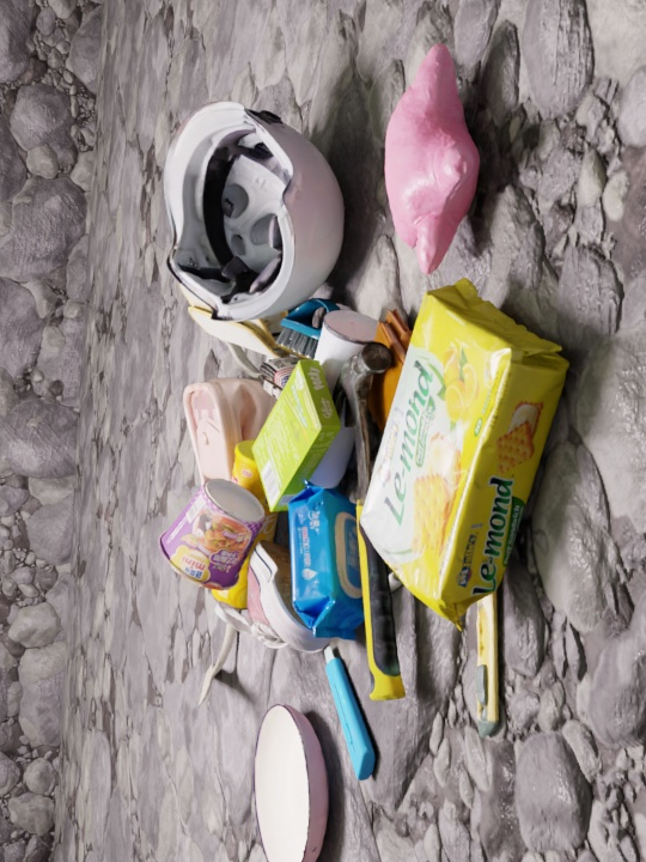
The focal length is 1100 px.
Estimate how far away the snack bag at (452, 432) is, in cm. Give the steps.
Opposite edges: (503, 312), (414, 595)
Actual size parallel to the image plane ≈ 23.5 cm
Size in the image = √((503 - 414)² + (595 - 312)²) = 297 px
Depth = focal length × actual size / size in the image = 1100 × 23.5 / 297 = 87.0 cm
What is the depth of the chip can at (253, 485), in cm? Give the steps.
Opposite edges: (254, 442), (228, 606)
Actual size parallel to the image plane ≈ 21.2 cm
Size in the image = √((254 - 228)² + (606 - 442)²) = 166 px
Depth = focal length × actual size / size in the image = 1100 × 21.2 / 166 = 140.5 cm
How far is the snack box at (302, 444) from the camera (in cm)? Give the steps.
Opposite edges: (325, 379), (264, 495)
Actual size parallel to the image plane ≈ 13.5 cm
Size in the image = √((325 - 264)² + (495 - 379)²) = 131 px
Depth = focal length × actual size / size in the image = 1100 × 13.5 / 131 = 113.4 cm
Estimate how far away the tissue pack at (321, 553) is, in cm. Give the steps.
Opposite edges: (320, 487), (330, 638)
Actual size parallel to the image plane ≈ 15.1 cm
Size in the image = √((330 - 320)² + (638 - 487)²) = 151 px
Depth = focal length × actual size / size in the image = 1100 × 15.1 / 151 = 110.0 cm
